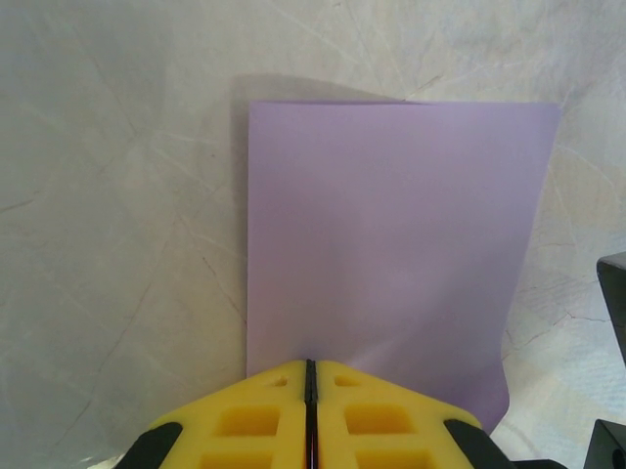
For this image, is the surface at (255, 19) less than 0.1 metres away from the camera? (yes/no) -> yes
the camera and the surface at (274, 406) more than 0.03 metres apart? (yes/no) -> yes
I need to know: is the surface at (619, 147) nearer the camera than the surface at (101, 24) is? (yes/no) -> no
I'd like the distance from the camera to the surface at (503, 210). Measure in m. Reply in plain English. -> Somewhere near 0.112 metres.
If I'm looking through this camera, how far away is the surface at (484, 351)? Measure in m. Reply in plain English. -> Estimated at 0.135 metres.
